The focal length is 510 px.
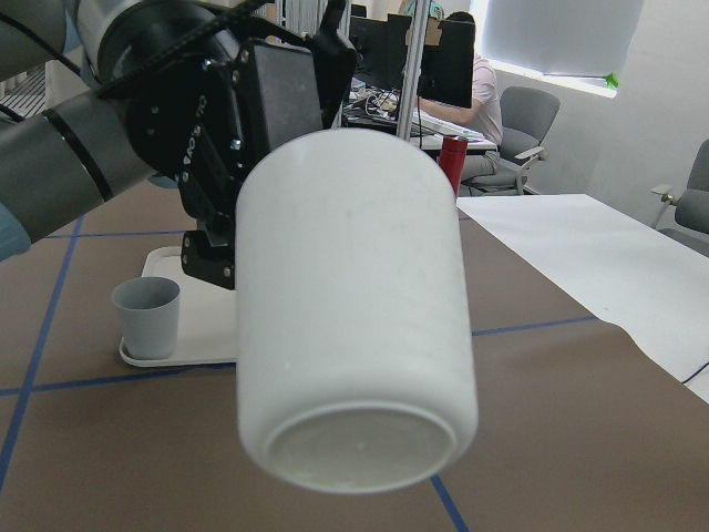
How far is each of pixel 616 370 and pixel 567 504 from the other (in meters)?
0.265

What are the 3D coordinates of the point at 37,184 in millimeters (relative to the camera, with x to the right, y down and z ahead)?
(-187, -47, 300)

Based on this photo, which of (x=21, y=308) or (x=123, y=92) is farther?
(x=21, y=308)

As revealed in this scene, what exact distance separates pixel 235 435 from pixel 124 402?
13.4 cm

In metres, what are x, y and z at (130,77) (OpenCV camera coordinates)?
(-0.112, -0.093, 0.254)

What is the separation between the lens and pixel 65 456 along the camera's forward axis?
494mm

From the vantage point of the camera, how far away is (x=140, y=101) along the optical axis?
0.261 m

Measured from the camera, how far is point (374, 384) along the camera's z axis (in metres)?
0.134

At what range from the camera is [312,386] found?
13.5 cm

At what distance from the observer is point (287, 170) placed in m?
0.169

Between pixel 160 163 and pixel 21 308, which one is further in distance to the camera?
pixel 21 308

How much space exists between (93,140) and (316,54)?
14.5 cm

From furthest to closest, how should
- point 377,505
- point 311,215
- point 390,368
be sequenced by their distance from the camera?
point 377,505 > point 311,215 > point 390,368

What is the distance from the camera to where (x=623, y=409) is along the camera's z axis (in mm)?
629

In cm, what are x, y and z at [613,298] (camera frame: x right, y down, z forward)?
(55.3, 7.4, 110.0)

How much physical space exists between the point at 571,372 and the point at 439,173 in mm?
592

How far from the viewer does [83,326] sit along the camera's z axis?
678mm

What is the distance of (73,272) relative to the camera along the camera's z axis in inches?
31.20

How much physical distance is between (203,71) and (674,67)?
309.9 cm

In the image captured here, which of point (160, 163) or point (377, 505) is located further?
point (377, 505)

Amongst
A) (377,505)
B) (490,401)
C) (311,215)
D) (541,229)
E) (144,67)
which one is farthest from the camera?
(541,229)

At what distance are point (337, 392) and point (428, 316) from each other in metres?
0.034

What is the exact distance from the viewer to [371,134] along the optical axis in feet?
0.566
